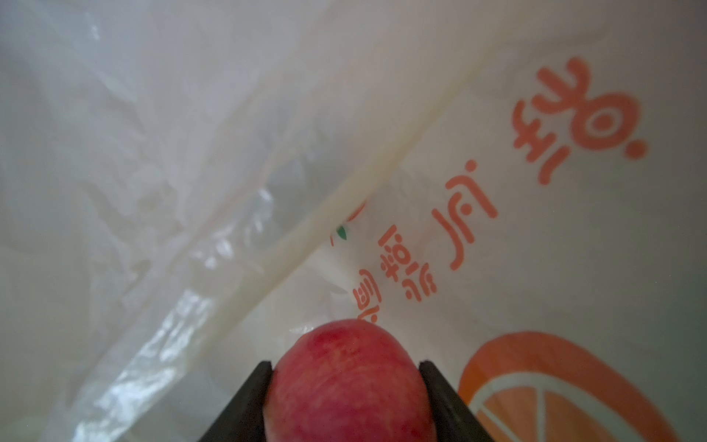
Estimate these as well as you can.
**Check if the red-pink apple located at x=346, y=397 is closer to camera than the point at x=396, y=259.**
yes

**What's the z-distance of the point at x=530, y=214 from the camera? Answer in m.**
0.090 m from the camera.

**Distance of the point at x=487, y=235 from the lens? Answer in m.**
Its depth is about 0.101 m.

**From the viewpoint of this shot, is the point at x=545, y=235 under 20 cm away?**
yes

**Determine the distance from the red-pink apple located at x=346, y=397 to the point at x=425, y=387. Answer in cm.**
Around 3.0 cm.

